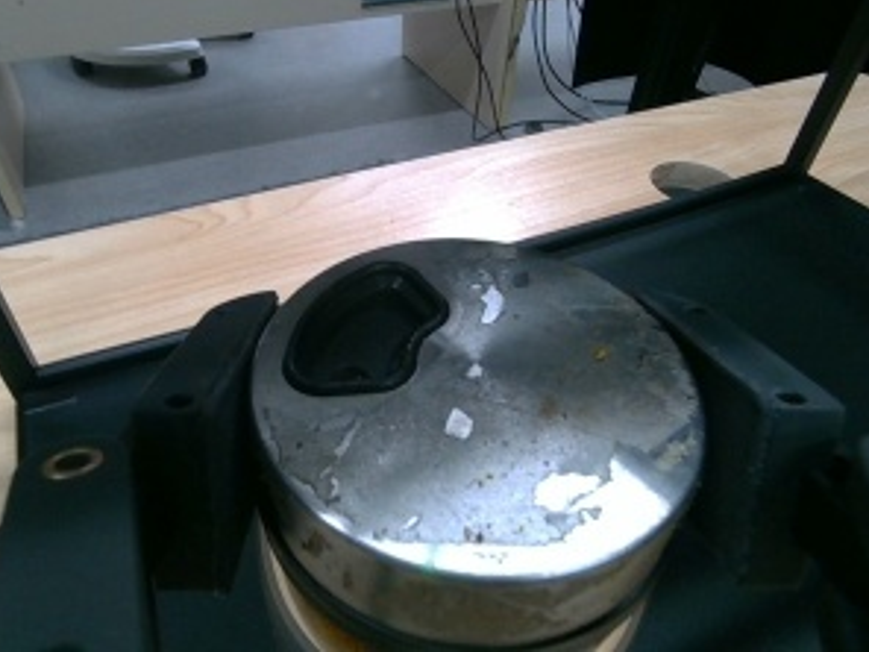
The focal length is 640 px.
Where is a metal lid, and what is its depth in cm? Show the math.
Location: (477, 400)
Opposite edges: (262, 442), (700, 442)
Apparent size = 700 - 262 = 438 px
True size ≈ 4.9 cm
Distance = focal length * true size / apparent size = 640 * 4.9 / 438 = 7.2 cm
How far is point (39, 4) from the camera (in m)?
1.199
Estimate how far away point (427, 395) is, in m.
0.077
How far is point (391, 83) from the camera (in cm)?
206.0
